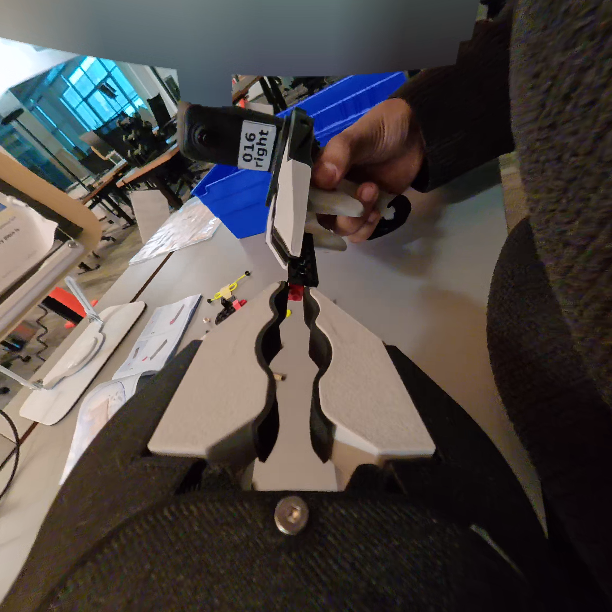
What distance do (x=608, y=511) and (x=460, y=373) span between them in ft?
0.32

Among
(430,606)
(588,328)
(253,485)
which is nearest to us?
(430,606)

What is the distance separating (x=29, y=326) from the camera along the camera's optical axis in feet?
10.80

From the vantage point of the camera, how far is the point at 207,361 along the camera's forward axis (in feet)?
0.28

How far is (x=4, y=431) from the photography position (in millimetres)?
442

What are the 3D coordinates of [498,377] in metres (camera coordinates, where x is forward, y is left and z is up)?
(0.155, -0.101, -0.038)

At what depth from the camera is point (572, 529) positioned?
0.366 ft

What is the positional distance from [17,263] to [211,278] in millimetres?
238

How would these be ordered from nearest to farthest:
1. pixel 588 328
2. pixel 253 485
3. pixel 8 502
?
pixel 588 328 < pixel 253 485 < pixel 8 502

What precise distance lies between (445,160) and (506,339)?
17.5cm

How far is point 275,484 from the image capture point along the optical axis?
0.655 feet

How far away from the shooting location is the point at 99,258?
409.0 cm

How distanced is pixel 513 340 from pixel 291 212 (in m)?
0.13

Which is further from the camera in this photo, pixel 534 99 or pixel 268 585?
pixel 534 99

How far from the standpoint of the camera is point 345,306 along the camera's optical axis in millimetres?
285

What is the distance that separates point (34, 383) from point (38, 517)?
0.23 metres

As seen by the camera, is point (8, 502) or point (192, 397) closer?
point (192, 397)

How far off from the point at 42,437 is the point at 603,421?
0.56m

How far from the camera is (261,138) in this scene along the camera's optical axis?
0.844ft

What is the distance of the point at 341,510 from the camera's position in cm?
5.0

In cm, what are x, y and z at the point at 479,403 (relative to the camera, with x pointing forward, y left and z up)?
(17.8, -10.5, -6.0)

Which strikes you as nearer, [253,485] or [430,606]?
[430,606]

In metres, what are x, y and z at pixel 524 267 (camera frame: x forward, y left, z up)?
(0.157, -0.114, 0.020)
